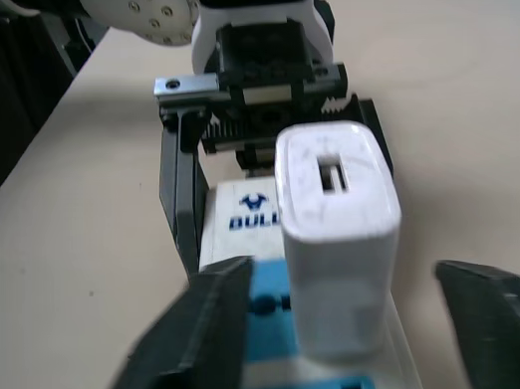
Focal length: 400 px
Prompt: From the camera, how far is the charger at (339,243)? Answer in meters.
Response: 0.079 m

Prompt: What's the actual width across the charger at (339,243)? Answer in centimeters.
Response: 2.4 cm

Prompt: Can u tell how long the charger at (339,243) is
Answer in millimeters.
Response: 63 mm

